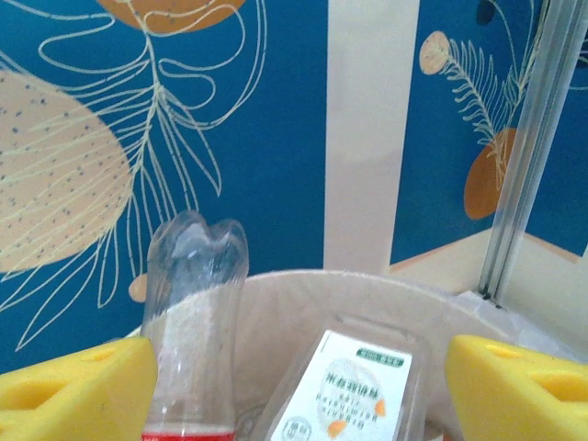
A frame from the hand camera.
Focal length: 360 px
What's the depth of point (106, 52) in this frame, in inches?
Point (106, 52) lies at roughly 11.5 in from the camera.
How much distance separates the camera from point (79, 75), in inches?
From where the picture was taken, point (79, 75) is about 11.4 in away.
How much further from the lens than point (40, 375) is point (110, 109), in inches?
From the viewpoint, point (110, 109) is farther than point (40, 375) by approximately 9.4 in.
I want to know how far point (211, 225) is from the camera. In inches, please.
The camera sees point (211, 225) at a depth of 15.7 in.
As seen in the photo, which lies farther from the camera: point (552, 134) or point (244, 97)?
Comparing point (552, 134) with point (244, 97), the object at greater depth is point (552, 134).
